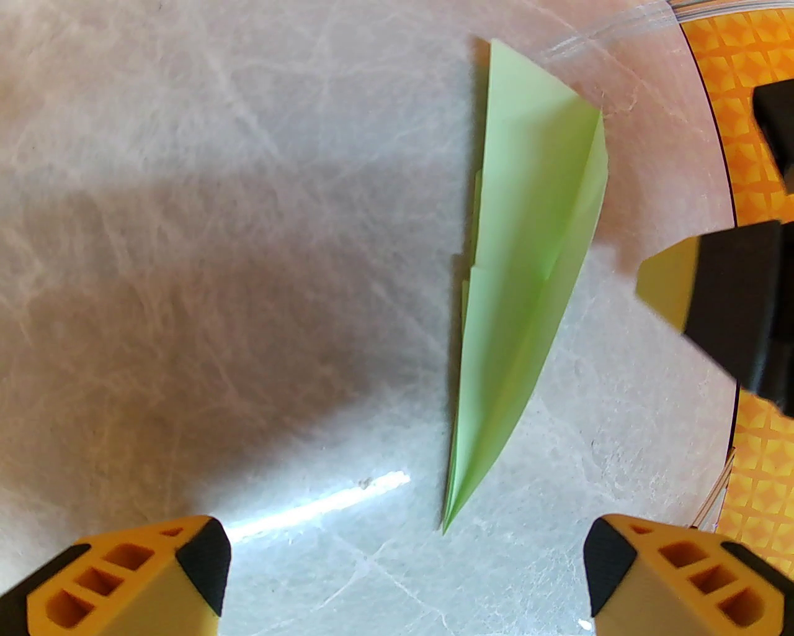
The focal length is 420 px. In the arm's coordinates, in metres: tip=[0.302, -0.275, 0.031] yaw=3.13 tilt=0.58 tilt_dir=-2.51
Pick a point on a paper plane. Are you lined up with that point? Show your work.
Paper plane: pixel (526, 267)
Going straight down, the gripper lands at: (320, 471)
Error right in the picture ~ 0.089 m
Error up in the picture ~ 0.062 m
Picture right, in the arm's axes = (cos(yaw), sin(yaw)) = (cos(3.13), sin(3.13)) = (-1.000, 0.012)
Picture up, in the arm's axes = (-sin(yaw), cos(yaw)) = (-0.012, -1.000)
Move = error right * picture right + error up * picture up = 0.089 * (-1.000, 0.012) + 0.062 * (-0.012, -1.000) = (-0.090, -0.061) m
Target = tip + move = (0.302, -0.275) + (-0.090, -0.061) = (0.212, -0.336) m
Distance to move = sqrt((-0.090)**2 + (-0.061)**2) = 0.109 m
Lined up (within 0.02 m)? 0.109 >= 0.02, so no
